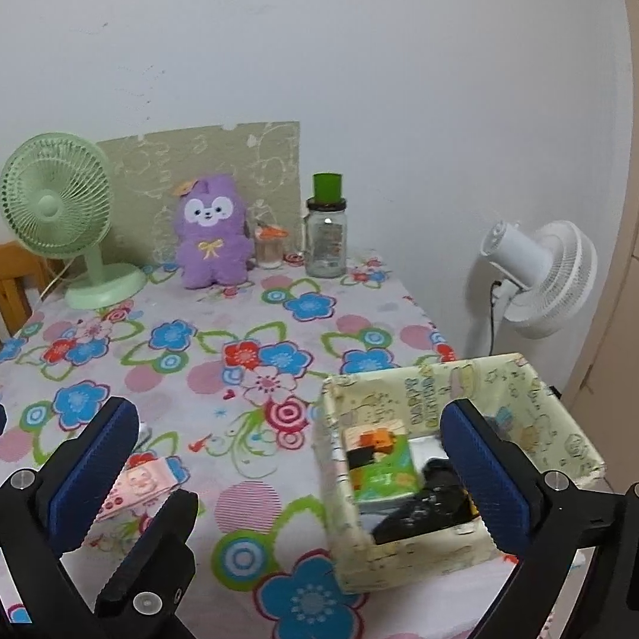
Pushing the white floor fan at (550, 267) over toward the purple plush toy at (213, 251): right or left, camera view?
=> left
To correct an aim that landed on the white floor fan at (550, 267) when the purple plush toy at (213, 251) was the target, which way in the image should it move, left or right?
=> left
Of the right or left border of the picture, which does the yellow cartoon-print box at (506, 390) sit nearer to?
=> right
